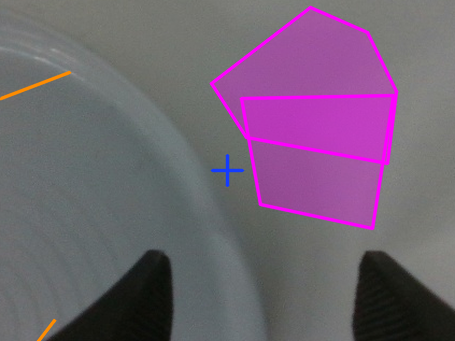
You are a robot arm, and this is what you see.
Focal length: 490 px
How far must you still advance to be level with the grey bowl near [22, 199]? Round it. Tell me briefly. 0.05 m.
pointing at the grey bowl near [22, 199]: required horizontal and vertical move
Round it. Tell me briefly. Move the gripper 0.08 m to the left and 0.00 m up.
